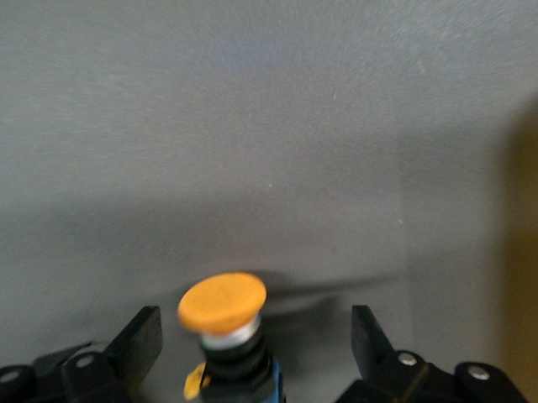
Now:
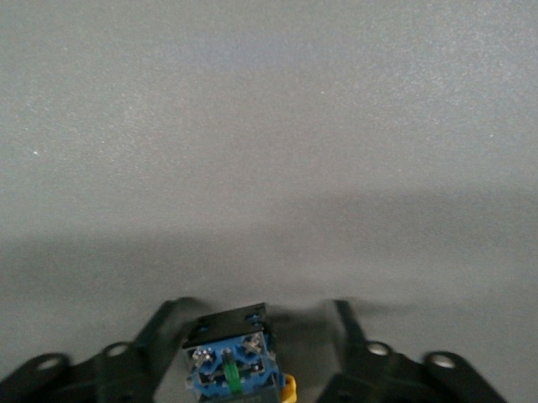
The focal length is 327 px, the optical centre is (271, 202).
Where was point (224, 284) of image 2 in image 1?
[53, 326]
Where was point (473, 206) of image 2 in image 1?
[261, 248]
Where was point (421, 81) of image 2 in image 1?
[193, 137]
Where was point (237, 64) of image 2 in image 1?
[19, 135]
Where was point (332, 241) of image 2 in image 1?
[138, 285]
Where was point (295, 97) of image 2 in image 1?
[79, 162]
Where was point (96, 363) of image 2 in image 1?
on the gripper
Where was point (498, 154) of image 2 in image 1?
[277, 200]
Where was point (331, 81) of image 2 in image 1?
[109, 145]
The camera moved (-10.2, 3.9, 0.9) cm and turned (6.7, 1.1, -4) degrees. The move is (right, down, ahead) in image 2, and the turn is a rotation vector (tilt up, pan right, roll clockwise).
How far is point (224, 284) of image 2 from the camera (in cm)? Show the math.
Match in image 1: (53, 326)
Lens distortion: small
Without the rotation = (53, 326) rotated by (-6.7, -1.1, 4) degrees = (22, 357)
Parallax in x = 22 - 224 = -202 px
Pixels from centre = 22 - 271 = -249 px
Depth = (focal length · move right - pixels from centre · move ahead) / parallax = (327 · (-10.2) - (-249) · 0.9) / (-202) = (-3335.4 - (-224.1)) / (-202) = -3111.3 / (-202) = 15.4 cm
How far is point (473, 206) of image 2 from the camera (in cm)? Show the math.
Match in image 1: (261, 248)
Lens distortion: small
Without the rotation = (261, 248) rotated by (-6.7, -1.1, 4) degrees = (250, 287)
Parallax in x = 250 - 473 = -223 px
Pixels from centre = 250 - 271 = -21 px
Depth = (focal length · move right - pixels from centre · move ahead) / parallax = (327 · (-10.2) - (-21) · 0.9) / (-223) = (-3335.4 - (-18.9)) / (-223) = -3316.5 / (-223) = 14.9 cm
